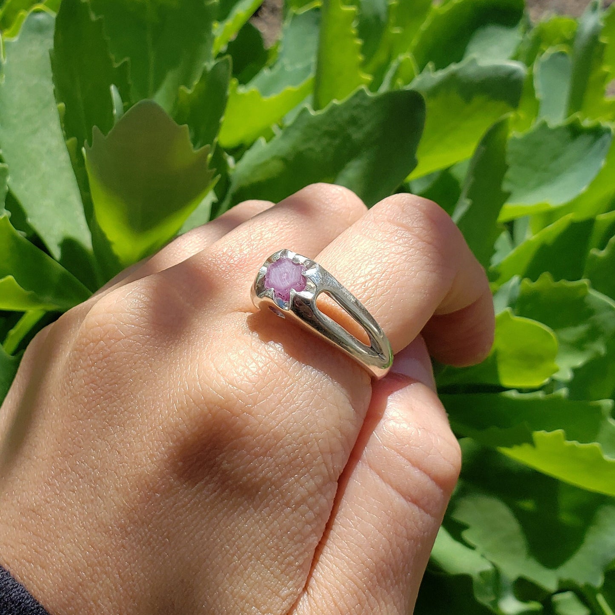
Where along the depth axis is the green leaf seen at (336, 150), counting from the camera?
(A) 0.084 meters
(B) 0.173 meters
B
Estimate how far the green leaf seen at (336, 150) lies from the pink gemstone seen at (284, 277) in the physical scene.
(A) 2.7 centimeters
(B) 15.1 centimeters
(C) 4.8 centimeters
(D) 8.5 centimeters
C
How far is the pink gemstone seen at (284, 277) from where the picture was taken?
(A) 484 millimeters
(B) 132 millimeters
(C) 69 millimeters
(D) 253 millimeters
B
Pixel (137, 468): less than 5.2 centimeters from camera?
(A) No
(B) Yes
A
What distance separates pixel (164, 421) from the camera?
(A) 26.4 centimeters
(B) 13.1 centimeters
B
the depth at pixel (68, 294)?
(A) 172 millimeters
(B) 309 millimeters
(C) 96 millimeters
A
